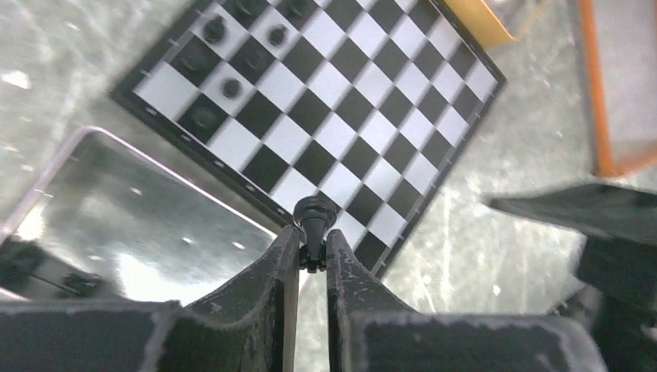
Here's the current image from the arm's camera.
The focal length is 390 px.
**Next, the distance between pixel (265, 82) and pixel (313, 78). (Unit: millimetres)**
That's roughly 44 millimetres.

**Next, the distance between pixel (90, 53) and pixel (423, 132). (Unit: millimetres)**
That's roughly 295 millimetres.

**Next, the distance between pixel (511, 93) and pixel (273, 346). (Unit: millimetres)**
That's roughly 483 millimetres.

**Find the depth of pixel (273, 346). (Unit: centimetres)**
Looks like 5.9 centimetres.

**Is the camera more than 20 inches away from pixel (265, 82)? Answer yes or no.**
no

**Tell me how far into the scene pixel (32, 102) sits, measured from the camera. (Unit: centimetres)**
About 27.8 centimetres.

